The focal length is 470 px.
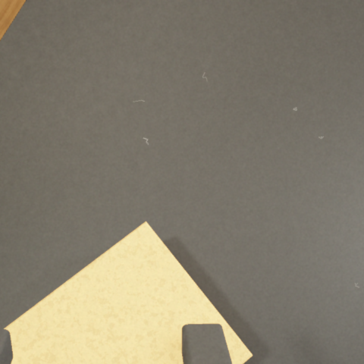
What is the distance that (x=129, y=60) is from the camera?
316 mm

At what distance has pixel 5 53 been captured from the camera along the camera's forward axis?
32.0 centimetres

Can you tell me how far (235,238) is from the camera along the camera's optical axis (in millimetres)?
271

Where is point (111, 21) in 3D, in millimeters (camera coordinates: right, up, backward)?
(-49, 113, -327)

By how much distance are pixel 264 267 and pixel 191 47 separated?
0.501 feet

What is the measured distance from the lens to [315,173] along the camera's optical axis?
11.20 inches

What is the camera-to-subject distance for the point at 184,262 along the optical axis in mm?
266

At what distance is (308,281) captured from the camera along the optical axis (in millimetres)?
262

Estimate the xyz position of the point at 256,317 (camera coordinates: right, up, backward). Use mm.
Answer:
(39, -72, -256)

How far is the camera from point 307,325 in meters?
0.254

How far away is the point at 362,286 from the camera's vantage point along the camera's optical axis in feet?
0.857

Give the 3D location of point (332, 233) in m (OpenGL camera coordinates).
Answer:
(0.084, -0.029, -0.272)

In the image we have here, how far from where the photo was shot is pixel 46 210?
0.913 ft
